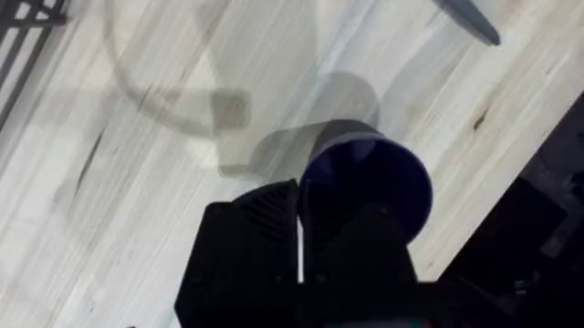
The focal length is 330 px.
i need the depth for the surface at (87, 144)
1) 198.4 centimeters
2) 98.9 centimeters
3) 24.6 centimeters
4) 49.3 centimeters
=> 3)
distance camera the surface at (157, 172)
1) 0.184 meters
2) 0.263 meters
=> 2)
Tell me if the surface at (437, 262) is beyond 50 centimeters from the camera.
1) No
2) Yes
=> 1)
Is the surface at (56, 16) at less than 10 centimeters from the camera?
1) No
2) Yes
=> 1)
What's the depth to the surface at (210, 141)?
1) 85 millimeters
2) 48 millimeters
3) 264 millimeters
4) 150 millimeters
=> 3)
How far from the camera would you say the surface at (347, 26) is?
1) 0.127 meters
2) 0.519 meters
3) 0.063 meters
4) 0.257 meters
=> 4)
